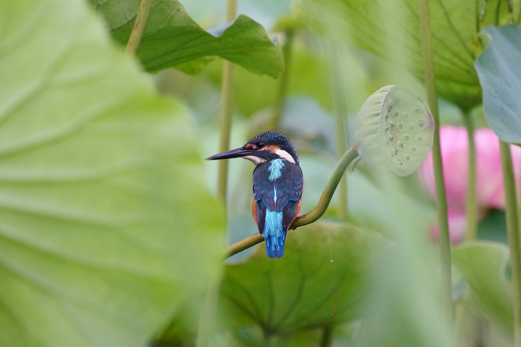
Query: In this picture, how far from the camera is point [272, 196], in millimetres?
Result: Roughly 750 mm
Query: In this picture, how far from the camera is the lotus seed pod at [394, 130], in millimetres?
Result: Roughly 622 mm
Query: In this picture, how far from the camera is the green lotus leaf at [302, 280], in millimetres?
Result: Roughly 943 mm
